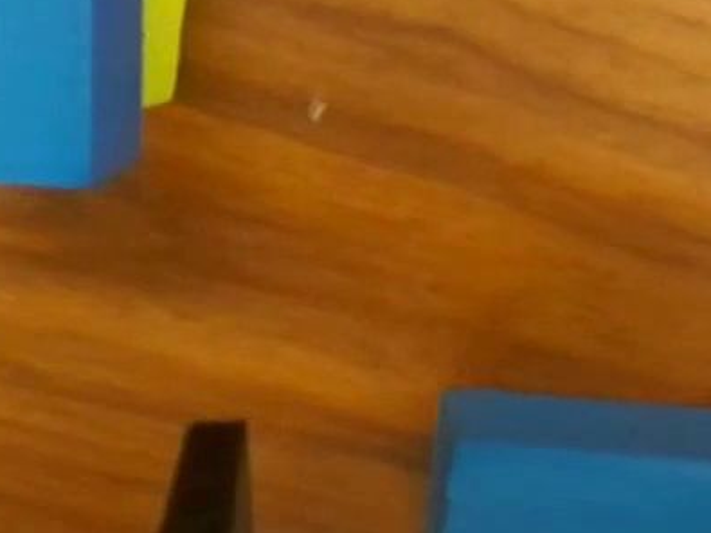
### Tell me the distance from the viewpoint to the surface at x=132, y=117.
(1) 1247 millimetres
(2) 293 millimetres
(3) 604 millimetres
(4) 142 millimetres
4

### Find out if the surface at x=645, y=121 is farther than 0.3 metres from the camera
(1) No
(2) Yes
1

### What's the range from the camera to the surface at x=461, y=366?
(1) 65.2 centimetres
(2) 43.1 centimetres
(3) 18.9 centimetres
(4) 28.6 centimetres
3

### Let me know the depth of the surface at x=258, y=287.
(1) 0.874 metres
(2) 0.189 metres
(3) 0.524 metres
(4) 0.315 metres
2

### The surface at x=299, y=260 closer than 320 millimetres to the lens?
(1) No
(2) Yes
2

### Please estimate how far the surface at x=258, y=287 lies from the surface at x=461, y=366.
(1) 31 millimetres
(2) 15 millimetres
1

